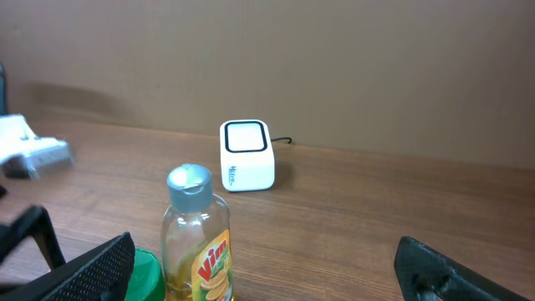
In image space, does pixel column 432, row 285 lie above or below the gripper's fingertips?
Below
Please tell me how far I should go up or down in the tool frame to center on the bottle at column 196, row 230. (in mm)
down: 65
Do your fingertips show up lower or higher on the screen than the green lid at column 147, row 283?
Higher
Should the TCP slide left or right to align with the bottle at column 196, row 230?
left
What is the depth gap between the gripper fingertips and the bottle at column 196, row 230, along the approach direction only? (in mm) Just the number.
84
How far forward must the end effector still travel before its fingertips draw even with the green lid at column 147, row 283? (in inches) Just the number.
2.8
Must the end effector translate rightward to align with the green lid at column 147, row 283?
No
